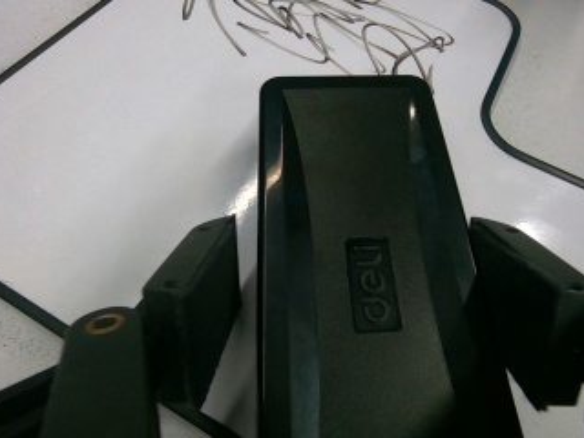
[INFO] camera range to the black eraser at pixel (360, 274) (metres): 0.08
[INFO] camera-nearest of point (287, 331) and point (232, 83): point (287, 331)
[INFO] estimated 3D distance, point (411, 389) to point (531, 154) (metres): 0.11
